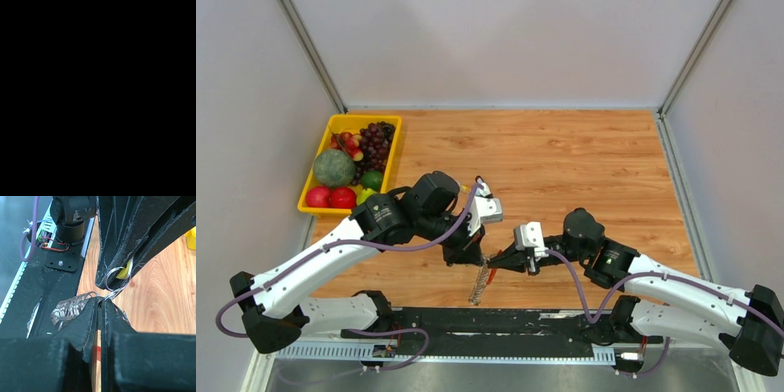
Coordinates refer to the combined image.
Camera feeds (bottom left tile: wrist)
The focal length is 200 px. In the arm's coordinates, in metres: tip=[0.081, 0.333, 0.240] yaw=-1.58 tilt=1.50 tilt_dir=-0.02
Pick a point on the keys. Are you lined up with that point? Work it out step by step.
Keys: at (69, 306)
Spot straight below the gripper: (75, 368)
Offset right in the picture ≈ -0.017 m
Offset up in the picture ≈ 0.011 m
Picture right, in the arm's axes = (cos(yaw), sin(yaw)) = (cos(-1.58), sin(-1.58)) = (-0.009, -1.000)
Picture up, in the arm's axes = (-sin(yaw), cos(yaw)) = (1.000, -0.009)
Move = offset right × picture right + offset up × picture up = -0.017 × (-0.009, -1.000) + 0.011 × (1.000, -0.009) = (0.011, 0.017) m
New position = tip + move = (0.081, 0.333) + (0.011, 0.017) = (0.092, 0.350) m
Length of the move = √(0.011² + 0.017²) = 0.02025 m
Lined up (within 0.02 m)? 0.02025 ≥ 0.02, so no
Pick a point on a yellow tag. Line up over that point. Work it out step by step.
Yellow tag: at (123, 271)
Spot straight below the gripper: (75, 368)
Offset right in the picture ≈ 0.017 m
Offset up in the picture ≈ 0.007 m
Picture right, in the arm's axes = (cos(yaw), sin(yaw)) = (cos(-1.58), sin(-1.58)) = (-0.009, -1.000)
Picture up, in the arm's axes = (-sin(yaw), cos(yaw)) = (1.000, -0.009)
Move = offset right × picture right + offset up × picture up = 0.017 × (-0.009, -1.000) + 0.007 × (1.000, -0.009) = (0.007, -0.017) m
New position = tip + move = (0.081, 0.333) + (0.007, -0.017) = (0.088, 0.316) m
Length of the move = √(0.007² + (-0.017)²) = 0.018 m
Lined up before moving (within 0.02 m)? 0.018 < 0.02, so yes
